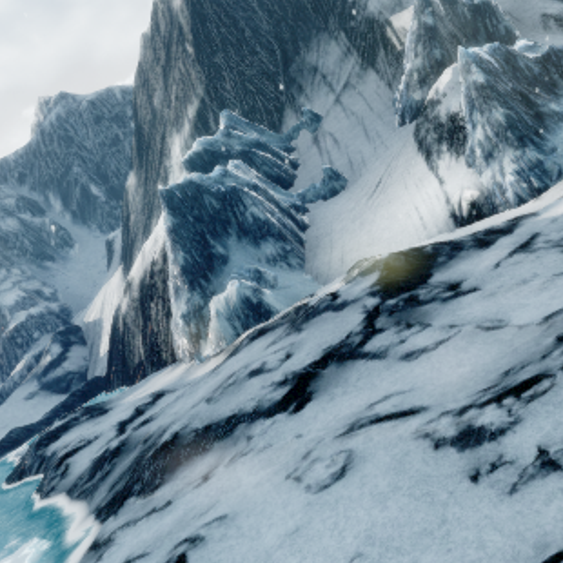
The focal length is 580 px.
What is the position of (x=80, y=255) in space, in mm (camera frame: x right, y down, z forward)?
(-22290, -2548, 66675)

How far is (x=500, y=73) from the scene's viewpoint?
2333 cm

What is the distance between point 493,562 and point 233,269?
2234cm

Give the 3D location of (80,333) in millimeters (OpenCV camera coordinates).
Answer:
(-16207, 4434, 47657)

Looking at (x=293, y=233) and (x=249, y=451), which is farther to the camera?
(x=293, y=233)

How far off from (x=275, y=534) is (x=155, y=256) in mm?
24484

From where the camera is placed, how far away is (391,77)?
35660mm

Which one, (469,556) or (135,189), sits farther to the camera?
(135,189)

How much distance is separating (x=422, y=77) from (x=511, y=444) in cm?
2761

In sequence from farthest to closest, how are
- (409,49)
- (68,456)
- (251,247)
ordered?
(409,49), (251,247), (68,456)

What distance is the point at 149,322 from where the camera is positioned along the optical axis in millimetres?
28904

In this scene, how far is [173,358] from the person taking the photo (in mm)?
27309

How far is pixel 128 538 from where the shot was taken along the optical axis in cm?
892

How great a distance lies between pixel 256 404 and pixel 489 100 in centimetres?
1670

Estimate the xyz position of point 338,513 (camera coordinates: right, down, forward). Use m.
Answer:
(0.62, 2.53, 6.04)

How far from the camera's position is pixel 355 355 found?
11.2m

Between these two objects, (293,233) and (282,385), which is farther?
(293,233)

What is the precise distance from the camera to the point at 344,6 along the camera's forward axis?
42090 mm

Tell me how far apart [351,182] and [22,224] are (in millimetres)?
50786

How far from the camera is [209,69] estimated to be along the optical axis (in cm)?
4343

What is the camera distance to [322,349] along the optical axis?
39.4ft

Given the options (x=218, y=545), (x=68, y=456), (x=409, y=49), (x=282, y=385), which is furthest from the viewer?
(x=409, y=49)

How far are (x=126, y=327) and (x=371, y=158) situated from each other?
52.1 feet
